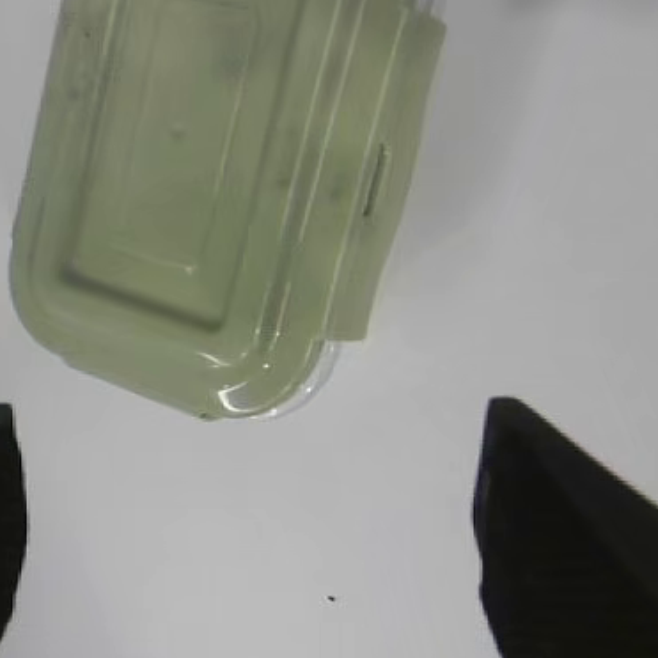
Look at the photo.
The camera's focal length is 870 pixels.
Measured along the approach axis, the fingertips are short of the lunch box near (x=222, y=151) by 0.114 m.
Going by the hand-eye camera, the hand must shift toward the lunch box up.
